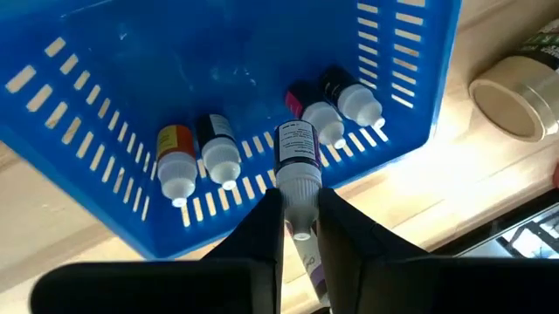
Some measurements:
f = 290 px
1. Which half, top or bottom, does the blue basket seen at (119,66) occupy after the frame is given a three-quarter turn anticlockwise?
top
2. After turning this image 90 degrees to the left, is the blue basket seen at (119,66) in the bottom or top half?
bottom
